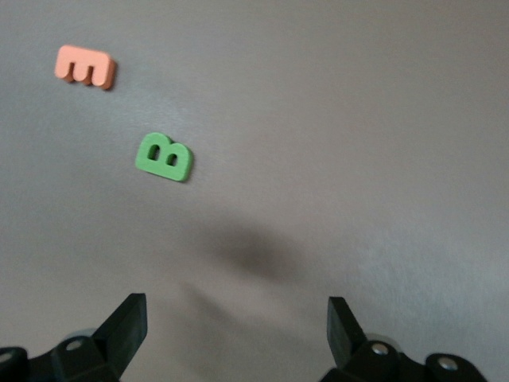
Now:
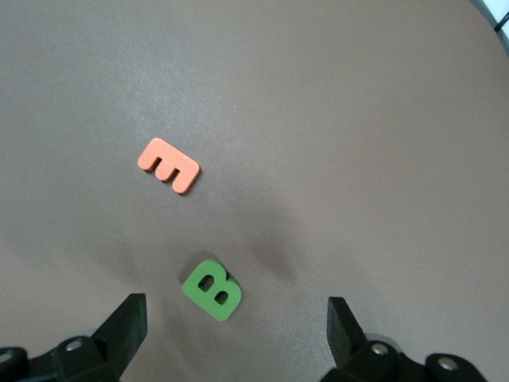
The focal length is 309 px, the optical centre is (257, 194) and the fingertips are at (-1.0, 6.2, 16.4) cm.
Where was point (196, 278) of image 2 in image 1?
[144, 151]
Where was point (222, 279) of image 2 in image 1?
[166, 144]
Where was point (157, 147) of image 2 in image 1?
[67, 54]
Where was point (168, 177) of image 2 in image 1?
[85, 76]
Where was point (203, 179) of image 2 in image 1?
[120, 69]
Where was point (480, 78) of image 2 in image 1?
out of view
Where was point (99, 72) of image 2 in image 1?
out of view
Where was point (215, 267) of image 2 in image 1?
[157, 136]
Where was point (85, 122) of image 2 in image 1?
out of view
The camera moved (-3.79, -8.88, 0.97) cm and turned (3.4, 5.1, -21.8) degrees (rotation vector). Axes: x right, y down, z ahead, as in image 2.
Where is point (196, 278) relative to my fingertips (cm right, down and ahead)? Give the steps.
Match in image 1: (144, 151)
Lens distortion: small
With the camera's turn undone = (144, 151) rotated by (-3.4, -5.1, 21.8) degrees = (135, 123)
Shift in y = 123 - 278 = -155 px
Pixels from centre = 123 - 194 = -71 px
Depth = (focal length × move down - pixels from centre × move ahead) / shift = (309 × (-8.88) - (-71) × 0.97) / (-155) = (-2743.92 - (-68.87)) / (-155) = -2675.05 / (-155) = 17.3 cm
Right of the camera = (x - centre x) × depth / focal length = (196 - 257) × 17.3 / 309 = -3.4 cm
Down from the camera = (y - centre y) × depth / focal length = (278 - 194) × 17.3 / 309 = 4.7 cm
From the fingertips = (right, down, depth) - fingertips = (-3.4, 4.7, 17.3) - (-1.0, 6.2, 16.4) = (-2.4, -1.5, 0.9) cm
Between the fingers? maybe
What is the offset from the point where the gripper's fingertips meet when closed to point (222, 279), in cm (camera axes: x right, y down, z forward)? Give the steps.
Match in image 1: (166, 144)
Lens distortion: small
With the camera's turn undone = (166, 144) rotated by (-3.4, -5.1, 21.8) degrees = (159, 125)
Shift in y = 125 - 279 = -154 px
Pixels from centre = 125 - 194 = -69 px
Depth = (focal length × move down - pixels from centre × move ahead) / shift = (309 × (-8.88) - (-69) × 0.97) / (-154) = (-2743.92 - (-66.93)) / (-154) = -2676.99 / (-154) = 17.4 cm
Right of the camera = (x - centre x) × depth / focal length = (222 - 257) × 17.4 / 309 = -2.0 cm
Down from the camera = (y - centre y) × depth / focal length = (279 - 194) × 17.4 / 309 = 4.8 cm
From the fingertips = (right, down, depth) - fingertips = (-2.0, 4.8, 17.4) - (-1.0, 6.2, 16.4) = (-1.0, -1.4, 1.0) cm
Between the fingers? maybe
